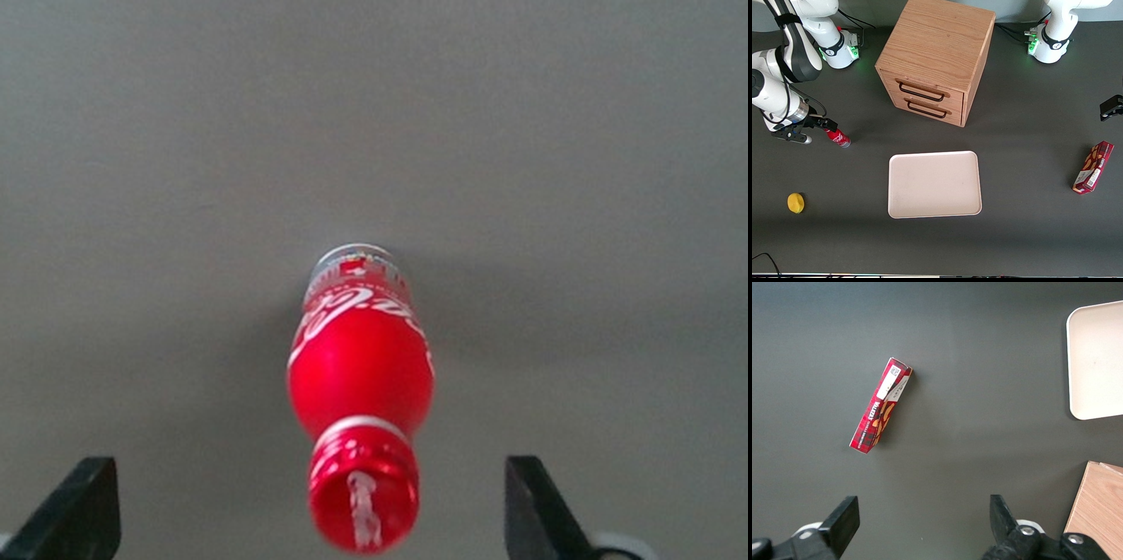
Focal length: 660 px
- left or right from the gripper to the bottle at (364, 376): Right
- Cam view up-or-down from the tool axis for the bottle at (364, 376): Up
- jaw tips to the bottle at (364, 376) forward along the gripper's axis: 3 centimetres
